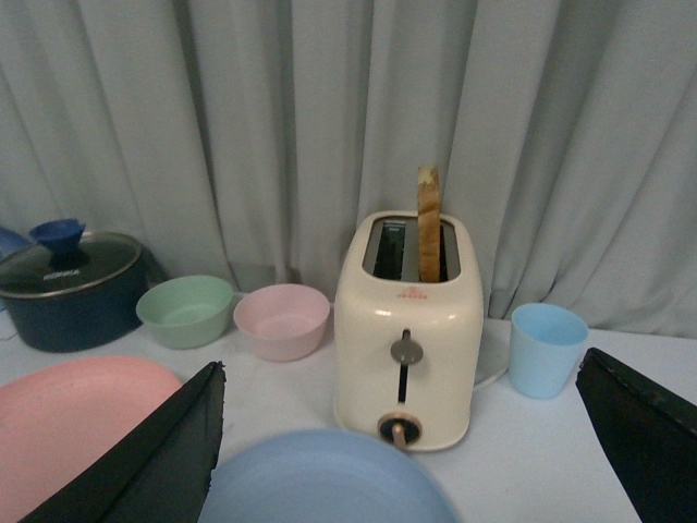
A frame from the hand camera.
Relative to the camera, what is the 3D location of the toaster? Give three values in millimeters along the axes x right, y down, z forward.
(45, 52, 334)

